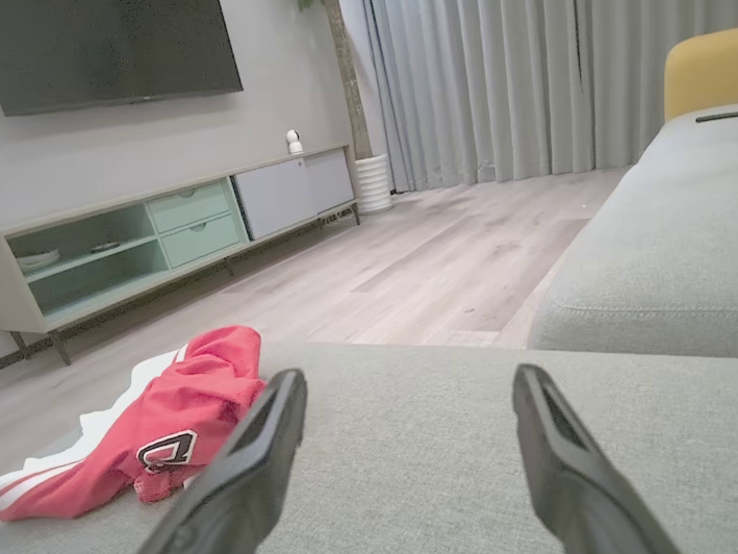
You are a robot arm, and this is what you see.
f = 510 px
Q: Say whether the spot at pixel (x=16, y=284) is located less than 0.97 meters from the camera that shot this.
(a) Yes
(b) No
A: b
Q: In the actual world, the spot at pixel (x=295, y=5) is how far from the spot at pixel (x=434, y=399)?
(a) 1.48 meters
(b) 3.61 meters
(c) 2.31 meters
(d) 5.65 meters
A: b
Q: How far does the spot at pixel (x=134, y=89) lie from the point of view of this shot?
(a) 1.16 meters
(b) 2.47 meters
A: b
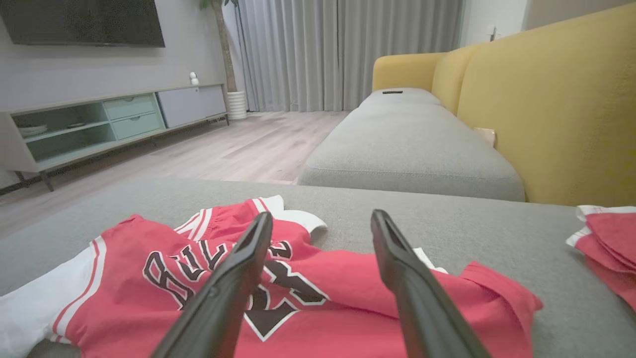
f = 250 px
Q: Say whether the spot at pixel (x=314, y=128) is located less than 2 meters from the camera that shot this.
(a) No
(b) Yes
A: a
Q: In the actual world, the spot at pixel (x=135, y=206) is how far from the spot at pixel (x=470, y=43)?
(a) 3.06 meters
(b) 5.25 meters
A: a
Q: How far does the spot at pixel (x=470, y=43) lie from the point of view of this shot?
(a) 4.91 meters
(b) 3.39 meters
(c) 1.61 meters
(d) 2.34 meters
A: d
